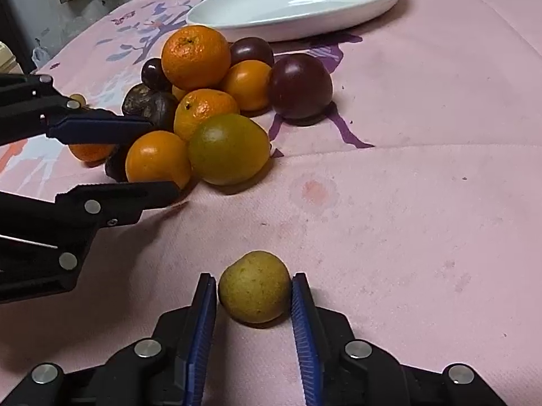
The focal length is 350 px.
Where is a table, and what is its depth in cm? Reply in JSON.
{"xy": [447, 174], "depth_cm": 14.3}
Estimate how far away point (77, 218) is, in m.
0.124
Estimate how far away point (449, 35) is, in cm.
23.9
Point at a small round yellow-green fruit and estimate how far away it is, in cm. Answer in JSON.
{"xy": [255, 287], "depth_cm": 11.0}
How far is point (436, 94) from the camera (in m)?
0.189
